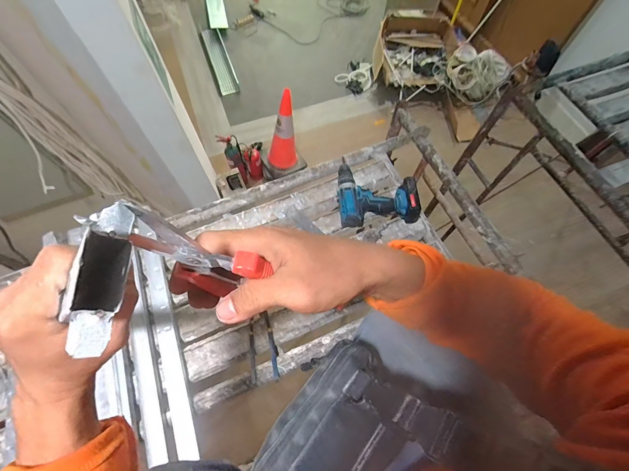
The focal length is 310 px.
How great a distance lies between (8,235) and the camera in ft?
6.461

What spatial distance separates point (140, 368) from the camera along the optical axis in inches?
26.98

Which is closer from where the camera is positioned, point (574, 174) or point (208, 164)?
point (574, 174)

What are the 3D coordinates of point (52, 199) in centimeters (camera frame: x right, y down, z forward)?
(-148.7, -20.5, 176.9)

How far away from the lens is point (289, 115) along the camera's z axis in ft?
7.865

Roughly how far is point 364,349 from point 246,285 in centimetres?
17.0

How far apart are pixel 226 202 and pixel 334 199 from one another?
307 mm

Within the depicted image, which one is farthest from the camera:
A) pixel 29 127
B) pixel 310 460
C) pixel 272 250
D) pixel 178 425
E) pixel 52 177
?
pixel 52 177

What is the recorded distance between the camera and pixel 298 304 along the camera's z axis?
7.96 inches

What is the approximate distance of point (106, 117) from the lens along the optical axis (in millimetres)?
1428

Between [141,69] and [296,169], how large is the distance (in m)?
1.575

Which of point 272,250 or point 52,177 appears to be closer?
point 272,250

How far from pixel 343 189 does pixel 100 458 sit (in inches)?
28.06

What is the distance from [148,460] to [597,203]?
1294 millimetres

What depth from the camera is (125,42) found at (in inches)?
48.02

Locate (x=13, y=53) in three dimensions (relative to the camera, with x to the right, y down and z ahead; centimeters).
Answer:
(-118.0, -71.2, 122.0)

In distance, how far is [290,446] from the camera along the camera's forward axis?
272 mm

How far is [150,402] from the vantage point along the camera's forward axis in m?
0.663

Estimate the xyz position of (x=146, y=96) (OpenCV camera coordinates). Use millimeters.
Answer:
(-763, -630, 1412)

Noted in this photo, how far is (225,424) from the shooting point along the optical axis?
2.000 m

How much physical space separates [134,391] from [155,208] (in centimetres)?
166.8

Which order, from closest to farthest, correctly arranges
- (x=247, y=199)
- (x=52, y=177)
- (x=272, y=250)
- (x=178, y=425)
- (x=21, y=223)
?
(x=272, y=250) < (x=178, y=425) < (x=247, y=199) < (x=52, y=177) < (x=21, y=223)

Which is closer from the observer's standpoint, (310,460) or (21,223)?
(310,460)
